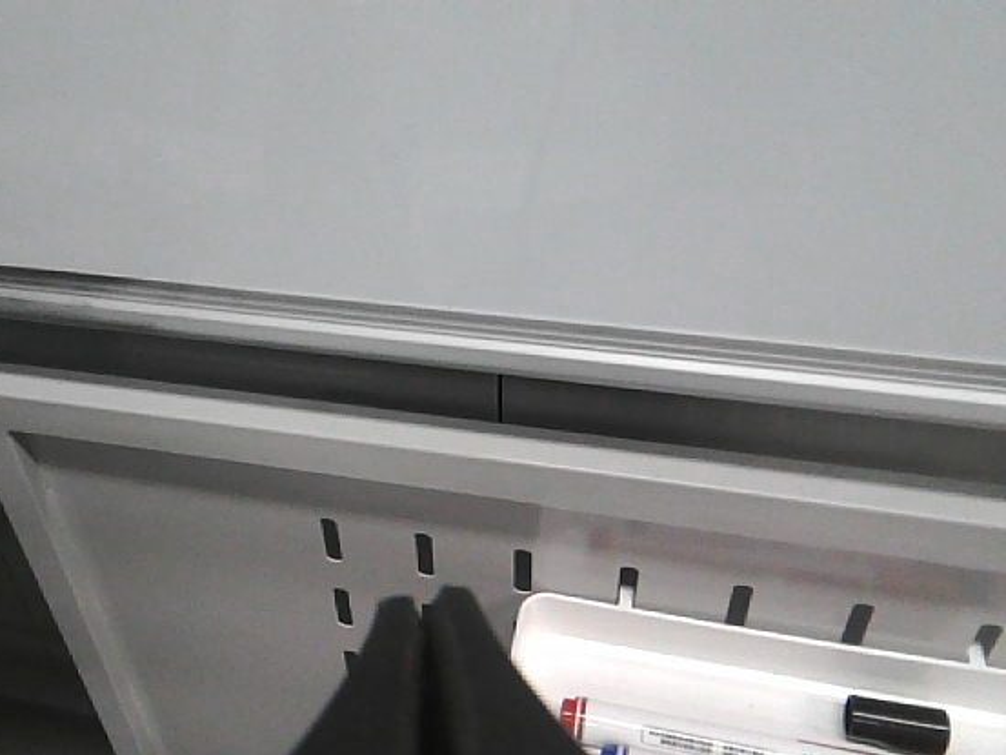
Q1. Tell me the distance between the marker seen at (599,723) and the black cap seen at (906,728). A rough figure will do. Use a full sentence.
A1. The actual distance between the marker seen at (599,723) and the black cap seen at (906,728) is close to 110mm.

Q2. Grasp planning: width of the black cap? A rough figure will do. Use a full sentence.
A2. To fit around the black cap, the fingers should spread 18mm.

